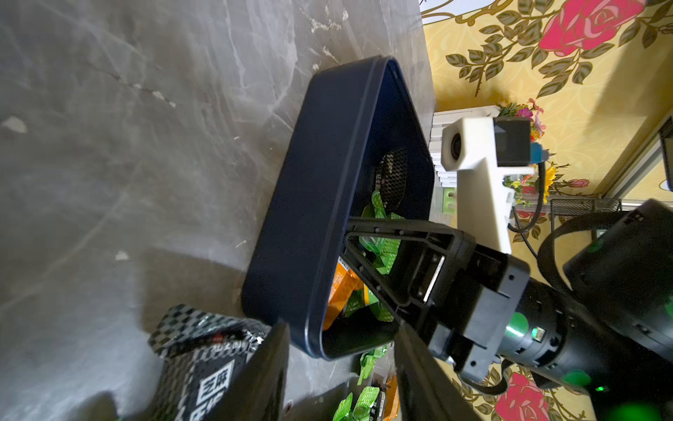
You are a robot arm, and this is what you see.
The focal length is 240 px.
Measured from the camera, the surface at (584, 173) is 61.5 centimetres away.
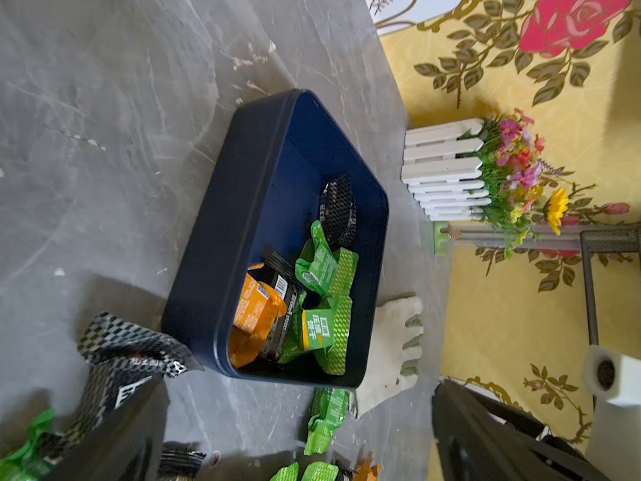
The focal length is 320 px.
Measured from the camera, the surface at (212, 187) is 21.8 centimetres away.
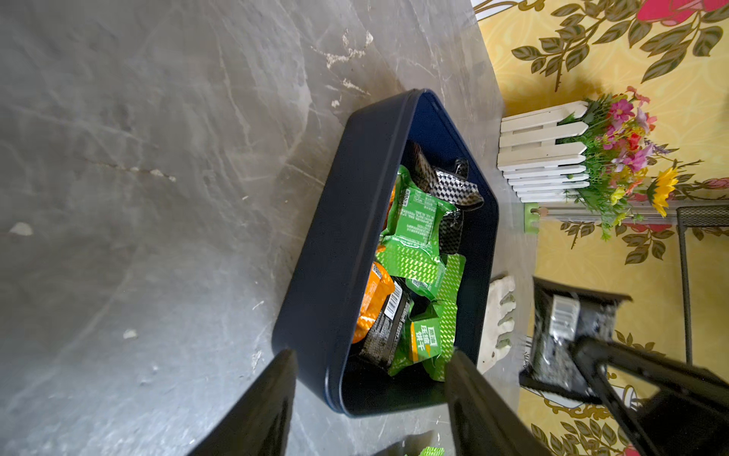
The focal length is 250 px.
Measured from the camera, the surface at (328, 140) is 18.0 centimetres away.
